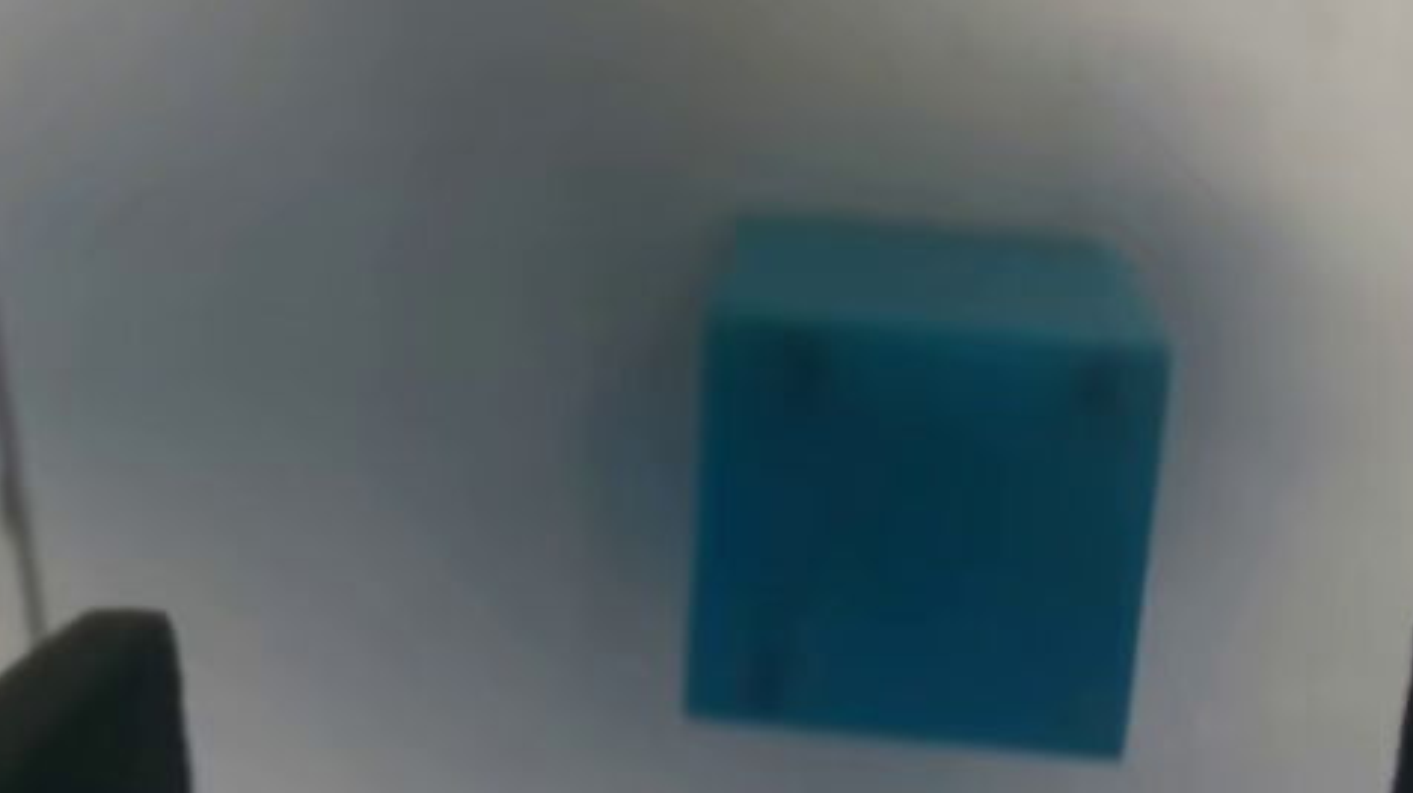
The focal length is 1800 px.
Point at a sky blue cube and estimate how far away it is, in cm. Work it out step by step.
Position in the image: (936, 402)
Edges: (903, 735), (948, 233)
Size in the image = sqrt((948 - 903)^2 + (735 - 233)^2) = 504 px
Actual size: about 4.9 cm
Depth = focal length * actual size / size in the image = 1800 * 4.9 / 504 = 17.5 cm
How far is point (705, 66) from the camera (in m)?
0.183
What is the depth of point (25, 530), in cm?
20.9
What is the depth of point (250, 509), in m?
0.206
